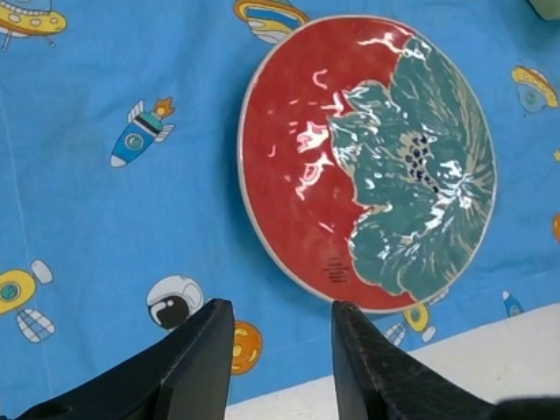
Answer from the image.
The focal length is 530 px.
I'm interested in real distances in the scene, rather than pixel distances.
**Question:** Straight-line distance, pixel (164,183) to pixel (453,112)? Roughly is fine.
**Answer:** 23 cm.

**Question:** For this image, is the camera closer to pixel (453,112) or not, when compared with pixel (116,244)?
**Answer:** No.

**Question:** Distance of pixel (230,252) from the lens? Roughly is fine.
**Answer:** 36 cm.

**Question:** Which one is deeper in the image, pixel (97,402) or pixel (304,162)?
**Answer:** Pixel (304,162).

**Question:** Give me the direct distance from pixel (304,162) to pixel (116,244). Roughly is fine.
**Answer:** 14 cm.

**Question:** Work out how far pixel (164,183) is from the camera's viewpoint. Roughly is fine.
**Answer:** 35 cm.

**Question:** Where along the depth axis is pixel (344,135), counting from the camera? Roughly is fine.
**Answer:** 39 cm.

